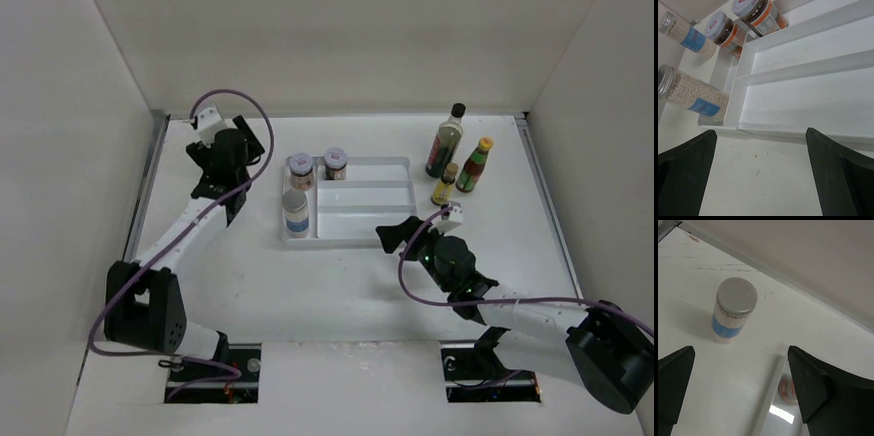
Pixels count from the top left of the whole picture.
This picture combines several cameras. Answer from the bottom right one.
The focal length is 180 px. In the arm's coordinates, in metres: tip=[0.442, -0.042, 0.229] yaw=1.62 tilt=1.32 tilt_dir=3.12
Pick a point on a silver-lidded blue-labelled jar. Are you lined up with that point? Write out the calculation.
Silver-lidded blue-labelled jar: at (733, 310)
Where the gripper would land if lowered vertically: (712, 384)
Offset right in the picture ≈ 0.007 m
Offset up in the picture ≈ 0.077 m
Picture right, in the arm's axes = (cos(yaw), sin(yaw)) = (cos(1.62), sin(1.62)) = (-0.049, 0.999)
Picture up, in the arm's axes = (-sin(yaw), cos(yaw)) = (-0.999, -0.049)
Move = offset right × picture right + offset up × picture up = 0.007 × (-0.049, 0.999) + 0.077 × (-0.999, -0.049) = (-0.077, 0.003) m
Goal = tip + move = (0.442, -0.042) + (-0.077, 0.003) = (0.365, -0.039) m
Distance to move = √((-0.077)² + 0.003²) = 0.077 m
Lined up (within 0.02 m)? 0.077 ≥ 0.02, so no
